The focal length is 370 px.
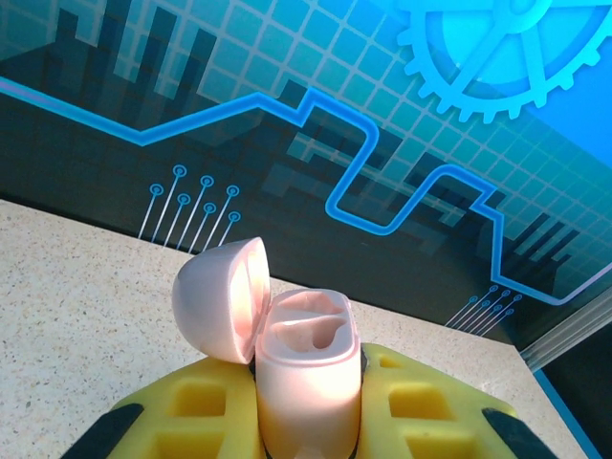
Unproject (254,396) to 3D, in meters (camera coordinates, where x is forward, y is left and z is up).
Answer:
(0.070, 0.010, -0.032)

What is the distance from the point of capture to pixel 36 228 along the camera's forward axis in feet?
1.504

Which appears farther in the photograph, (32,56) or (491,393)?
(491,393)

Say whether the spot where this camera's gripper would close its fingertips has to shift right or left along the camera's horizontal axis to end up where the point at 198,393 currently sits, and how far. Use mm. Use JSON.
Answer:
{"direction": "left", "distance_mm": 22}

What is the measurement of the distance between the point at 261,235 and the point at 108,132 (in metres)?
0.245

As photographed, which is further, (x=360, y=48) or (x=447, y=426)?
(x=360, y=48)

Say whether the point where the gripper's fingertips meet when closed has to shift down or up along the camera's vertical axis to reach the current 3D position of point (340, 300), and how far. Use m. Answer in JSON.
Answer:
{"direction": "up", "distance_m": 0.017}

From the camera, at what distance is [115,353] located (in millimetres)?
393

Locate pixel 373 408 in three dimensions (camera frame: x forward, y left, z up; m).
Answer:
(0.067, -0.012, -0.032)

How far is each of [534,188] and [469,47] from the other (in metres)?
0.268

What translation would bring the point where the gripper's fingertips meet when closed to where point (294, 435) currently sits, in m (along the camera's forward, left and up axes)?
(-0.026, 0.003, -0.003)

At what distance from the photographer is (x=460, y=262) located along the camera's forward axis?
0.664 meters

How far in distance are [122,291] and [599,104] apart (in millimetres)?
678

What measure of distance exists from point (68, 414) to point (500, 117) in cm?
59.8

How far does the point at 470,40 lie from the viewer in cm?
43.5

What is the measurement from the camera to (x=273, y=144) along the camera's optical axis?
480mm

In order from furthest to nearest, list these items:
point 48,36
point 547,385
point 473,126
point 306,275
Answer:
1. point 547,385
2. point 306,275
3. point 473,126
4. point 48,36

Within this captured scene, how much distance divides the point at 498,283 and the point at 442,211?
0.241 meters

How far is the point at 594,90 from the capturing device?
19.47 inches

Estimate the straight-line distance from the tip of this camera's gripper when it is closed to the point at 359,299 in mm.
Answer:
609

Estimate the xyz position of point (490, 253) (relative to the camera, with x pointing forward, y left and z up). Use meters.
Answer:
(0.660, -0.328, -0.044)

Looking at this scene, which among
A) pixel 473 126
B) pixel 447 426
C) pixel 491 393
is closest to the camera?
pixel 447 426

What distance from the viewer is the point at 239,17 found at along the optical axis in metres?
0.389

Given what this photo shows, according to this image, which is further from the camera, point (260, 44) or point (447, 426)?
point (260, 44)

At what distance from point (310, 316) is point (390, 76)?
1.416ft

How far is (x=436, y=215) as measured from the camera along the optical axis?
590 millimetres

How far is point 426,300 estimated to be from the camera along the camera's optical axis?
71.6 cm
